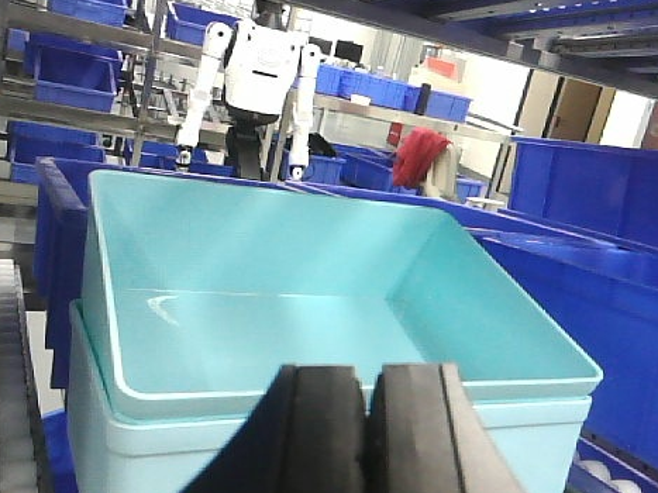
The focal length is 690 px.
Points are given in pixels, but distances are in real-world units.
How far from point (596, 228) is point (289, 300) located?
710mm

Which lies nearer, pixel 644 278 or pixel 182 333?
pixel 182 333

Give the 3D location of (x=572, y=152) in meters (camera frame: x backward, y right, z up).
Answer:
(-1.173, 0.416, 0.160)

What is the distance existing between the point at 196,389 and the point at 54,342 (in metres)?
0.191

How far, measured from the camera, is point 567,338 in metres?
0.496

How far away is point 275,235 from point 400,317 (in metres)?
0.141

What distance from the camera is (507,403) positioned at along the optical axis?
42.8cm

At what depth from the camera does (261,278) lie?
594 mm

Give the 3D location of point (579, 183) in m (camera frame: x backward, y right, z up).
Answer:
(-1.168, 0.425, 0.106)

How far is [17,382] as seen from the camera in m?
0.611

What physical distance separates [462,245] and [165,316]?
0.254 metres

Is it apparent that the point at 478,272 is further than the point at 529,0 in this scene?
No

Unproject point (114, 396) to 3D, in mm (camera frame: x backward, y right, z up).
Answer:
(-334, -99, -70)

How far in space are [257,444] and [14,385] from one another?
579 mm

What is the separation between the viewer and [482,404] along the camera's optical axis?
0.422 metres

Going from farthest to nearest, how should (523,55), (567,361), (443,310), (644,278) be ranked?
(523,55), (644,278), (443,310), (567,361)

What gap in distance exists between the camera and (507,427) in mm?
434

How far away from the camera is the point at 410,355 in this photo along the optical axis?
603 mm

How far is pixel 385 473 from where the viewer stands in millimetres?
88

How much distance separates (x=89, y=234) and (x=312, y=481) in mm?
387

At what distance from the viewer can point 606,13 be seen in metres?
1.085

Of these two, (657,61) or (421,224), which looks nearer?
(421,224)

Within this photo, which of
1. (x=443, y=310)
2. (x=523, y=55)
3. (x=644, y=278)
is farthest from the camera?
(x=523, y=55)
